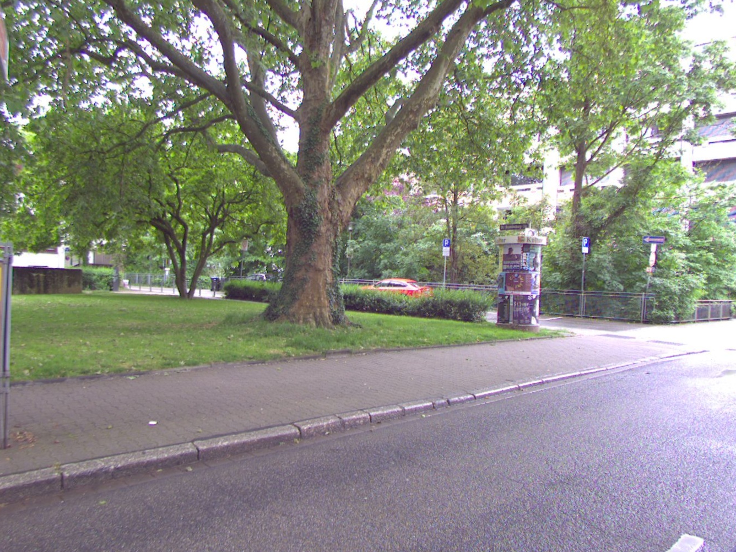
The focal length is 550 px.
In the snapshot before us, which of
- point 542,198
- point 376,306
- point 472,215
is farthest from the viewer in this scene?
point 542,198

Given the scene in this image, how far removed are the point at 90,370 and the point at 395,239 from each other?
28921 millimetres

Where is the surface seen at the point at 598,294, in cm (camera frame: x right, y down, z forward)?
(1016, 81, 2607)

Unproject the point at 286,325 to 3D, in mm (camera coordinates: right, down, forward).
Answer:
(-1719, 1001, 11283)

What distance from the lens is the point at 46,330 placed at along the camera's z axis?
10.3m

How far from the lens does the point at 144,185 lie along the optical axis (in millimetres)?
21844

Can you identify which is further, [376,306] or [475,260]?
[475,260]

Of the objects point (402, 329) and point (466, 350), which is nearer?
point (466, 350)

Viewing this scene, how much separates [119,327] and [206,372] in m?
4.54

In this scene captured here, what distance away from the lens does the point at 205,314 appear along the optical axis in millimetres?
15294

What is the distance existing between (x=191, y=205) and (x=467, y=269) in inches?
728

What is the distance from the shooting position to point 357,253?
116ft

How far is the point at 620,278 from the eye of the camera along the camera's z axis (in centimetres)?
2554

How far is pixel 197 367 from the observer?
795cm

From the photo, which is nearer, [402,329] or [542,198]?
[402,329]

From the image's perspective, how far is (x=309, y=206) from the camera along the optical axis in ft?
39.1

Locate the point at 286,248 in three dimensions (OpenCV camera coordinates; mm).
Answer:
(-1897, -620, 12515)

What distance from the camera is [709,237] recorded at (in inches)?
1182

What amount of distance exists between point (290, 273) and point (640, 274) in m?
19.2

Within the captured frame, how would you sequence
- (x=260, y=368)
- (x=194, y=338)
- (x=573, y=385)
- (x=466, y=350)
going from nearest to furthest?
(x=260, y=368)
(x=573, y=385)
(x=194, y=338)
(x=466, y=350)

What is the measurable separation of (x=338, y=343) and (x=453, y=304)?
11.9 meters

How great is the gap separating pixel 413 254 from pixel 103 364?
2518 cm

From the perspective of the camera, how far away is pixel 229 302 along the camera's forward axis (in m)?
23.5
